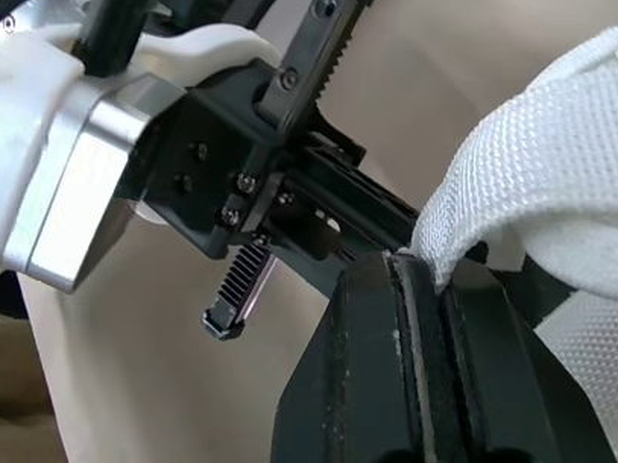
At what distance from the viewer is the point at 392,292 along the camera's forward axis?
72mm

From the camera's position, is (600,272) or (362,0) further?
(362,0)

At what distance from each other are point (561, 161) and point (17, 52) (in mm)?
96

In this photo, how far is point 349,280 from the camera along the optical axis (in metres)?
0.076

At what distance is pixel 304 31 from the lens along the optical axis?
0.487 ft

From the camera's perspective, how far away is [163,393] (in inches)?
10.99

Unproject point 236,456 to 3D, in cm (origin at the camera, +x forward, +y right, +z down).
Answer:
(23.9, -2.8, 8.8)

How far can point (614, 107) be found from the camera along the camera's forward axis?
0.072 m

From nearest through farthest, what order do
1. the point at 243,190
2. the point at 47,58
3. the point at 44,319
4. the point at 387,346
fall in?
1. the point at 387,346
2. the point at 47,58
3. the point at 243,190
4. the point at 44,319

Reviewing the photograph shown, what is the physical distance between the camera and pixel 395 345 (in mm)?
65

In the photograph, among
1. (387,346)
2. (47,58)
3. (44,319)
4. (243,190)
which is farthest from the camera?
(44,319)

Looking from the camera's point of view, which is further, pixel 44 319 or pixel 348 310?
pixel 44 319

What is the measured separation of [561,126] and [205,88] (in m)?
0.103

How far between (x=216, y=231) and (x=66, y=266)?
0.151 feet

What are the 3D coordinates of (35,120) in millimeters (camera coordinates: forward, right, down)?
(110, -49, -20)

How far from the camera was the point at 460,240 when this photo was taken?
0.072 m

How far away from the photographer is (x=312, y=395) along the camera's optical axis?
0.210ft

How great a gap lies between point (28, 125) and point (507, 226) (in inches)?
3.41

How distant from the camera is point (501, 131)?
74 mm

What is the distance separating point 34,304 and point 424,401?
36.8 cm

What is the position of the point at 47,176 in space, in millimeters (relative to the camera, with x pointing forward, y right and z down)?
(114, -48, -10)

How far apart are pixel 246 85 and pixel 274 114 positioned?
0.016 meters

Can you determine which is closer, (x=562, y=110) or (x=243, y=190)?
(x=562, y=110)
